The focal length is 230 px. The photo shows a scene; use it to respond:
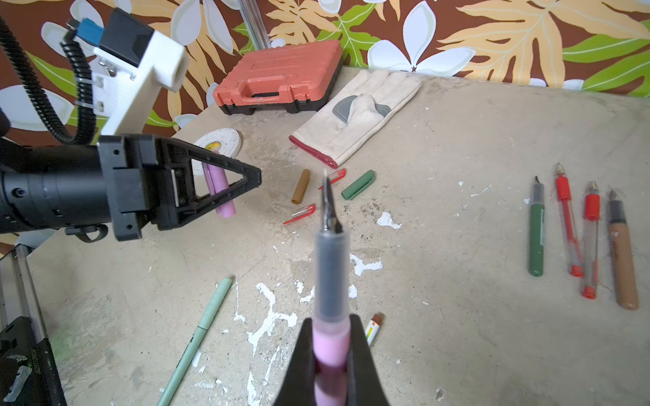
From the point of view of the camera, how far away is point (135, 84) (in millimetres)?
162

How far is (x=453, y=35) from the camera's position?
0.426 meters

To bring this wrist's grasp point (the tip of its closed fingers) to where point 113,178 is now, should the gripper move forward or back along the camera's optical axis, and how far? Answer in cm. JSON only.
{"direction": "forward", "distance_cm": 4.8}

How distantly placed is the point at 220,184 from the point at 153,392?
0.776 ft

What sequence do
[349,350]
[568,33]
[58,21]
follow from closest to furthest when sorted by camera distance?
[349,350] < [568,33] < [58,21]

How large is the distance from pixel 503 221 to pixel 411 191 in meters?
0.107

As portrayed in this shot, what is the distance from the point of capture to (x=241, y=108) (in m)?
0.522

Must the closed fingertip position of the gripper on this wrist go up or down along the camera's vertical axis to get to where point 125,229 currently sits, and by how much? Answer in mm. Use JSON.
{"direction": "up", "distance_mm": 34}

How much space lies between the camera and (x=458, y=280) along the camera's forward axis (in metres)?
0.242

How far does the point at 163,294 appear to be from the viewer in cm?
31.8

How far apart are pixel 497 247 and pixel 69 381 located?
0.531 meters

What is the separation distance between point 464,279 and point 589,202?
160mm

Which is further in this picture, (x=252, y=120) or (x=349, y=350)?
(x=252, y=120)

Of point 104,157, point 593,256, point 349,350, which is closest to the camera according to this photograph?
point 349,350

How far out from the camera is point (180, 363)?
0.252 meters

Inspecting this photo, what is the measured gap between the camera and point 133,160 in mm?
150

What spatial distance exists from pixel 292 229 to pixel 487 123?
335 mm

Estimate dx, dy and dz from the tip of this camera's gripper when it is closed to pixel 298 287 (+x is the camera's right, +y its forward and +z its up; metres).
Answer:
(-0.031, 0.183, -0.046)

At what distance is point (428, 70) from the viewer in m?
0.493

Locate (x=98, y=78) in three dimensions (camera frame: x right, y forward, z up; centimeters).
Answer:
(-15.9, 16.1, 8.2)

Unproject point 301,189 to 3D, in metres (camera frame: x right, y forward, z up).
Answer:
(-0.033, 0.348, 0.018)

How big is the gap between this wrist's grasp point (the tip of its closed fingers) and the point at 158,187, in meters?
0.157

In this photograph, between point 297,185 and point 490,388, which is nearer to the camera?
point 490,388

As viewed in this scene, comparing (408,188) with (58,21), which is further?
(58,21)

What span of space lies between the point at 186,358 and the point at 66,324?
9.03 inches

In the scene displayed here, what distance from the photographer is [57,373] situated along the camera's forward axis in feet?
0.958

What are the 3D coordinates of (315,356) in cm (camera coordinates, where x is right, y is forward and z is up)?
(-0.3, 7.5, -4.7)
